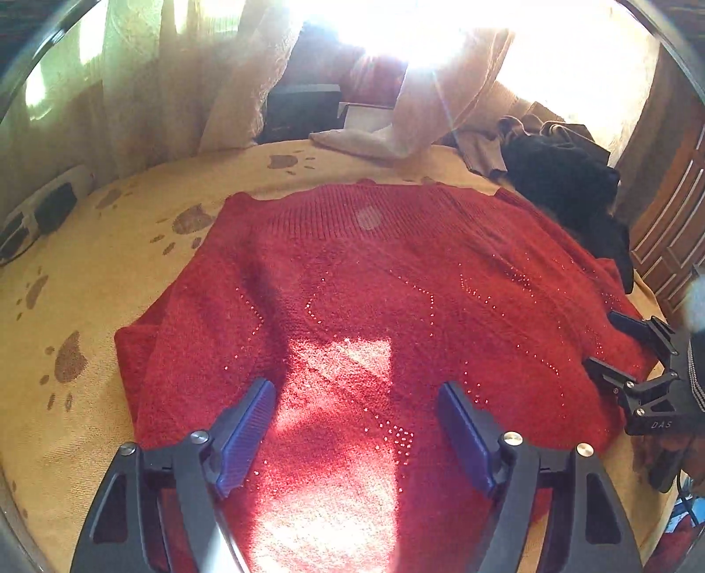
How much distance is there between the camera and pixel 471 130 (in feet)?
1.26

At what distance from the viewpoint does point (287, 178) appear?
0.838 feet

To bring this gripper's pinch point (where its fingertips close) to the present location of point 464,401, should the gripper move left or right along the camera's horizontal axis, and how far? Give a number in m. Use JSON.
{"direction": "right", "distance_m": 0.040}

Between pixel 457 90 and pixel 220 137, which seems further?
pixel 220 137

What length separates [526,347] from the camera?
0.481 ft

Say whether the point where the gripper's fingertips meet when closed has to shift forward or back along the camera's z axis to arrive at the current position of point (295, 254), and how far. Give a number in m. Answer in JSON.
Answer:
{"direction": "forward", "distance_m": 0.039}

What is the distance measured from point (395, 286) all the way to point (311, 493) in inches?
4.84

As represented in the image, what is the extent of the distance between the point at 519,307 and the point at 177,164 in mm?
405

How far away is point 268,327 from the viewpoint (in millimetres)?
130

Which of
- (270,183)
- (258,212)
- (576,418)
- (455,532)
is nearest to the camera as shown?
(455,532)

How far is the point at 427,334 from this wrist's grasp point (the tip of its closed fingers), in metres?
0.05

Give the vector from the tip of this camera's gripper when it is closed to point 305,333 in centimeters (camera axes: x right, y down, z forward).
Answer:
(-2.4, -2.3, 0.1)

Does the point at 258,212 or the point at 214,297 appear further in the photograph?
the point at 258,212

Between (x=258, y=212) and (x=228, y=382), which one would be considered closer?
(x=228, y=382)

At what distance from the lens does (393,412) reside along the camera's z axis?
113 millimetres

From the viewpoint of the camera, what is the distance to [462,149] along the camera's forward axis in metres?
0.38

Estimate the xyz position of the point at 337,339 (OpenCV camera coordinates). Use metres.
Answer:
(-0.008, 0.014, 0.133)

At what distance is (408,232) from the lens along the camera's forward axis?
206 millimetres

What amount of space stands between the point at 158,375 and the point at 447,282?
178 millimetres

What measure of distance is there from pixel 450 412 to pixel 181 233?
0.765 ft

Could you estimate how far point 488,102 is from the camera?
0.33m

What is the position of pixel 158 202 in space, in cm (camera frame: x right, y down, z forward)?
(-20.6, -11.3, 21.4)

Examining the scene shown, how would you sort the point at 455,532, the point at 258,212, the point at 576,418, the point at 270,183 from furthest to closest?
the point at 270,183 > the point at 258,212 > the point at 576,418 > the point at 455,532

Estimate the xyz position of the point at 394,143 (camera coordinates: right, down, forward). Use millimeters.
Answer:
(45, -194, 271)

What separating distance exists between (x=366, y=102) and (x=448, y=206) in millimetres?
227

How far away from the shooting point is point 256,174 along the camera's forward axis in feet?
0.83

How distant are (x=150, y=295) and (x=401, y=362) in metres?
0.17
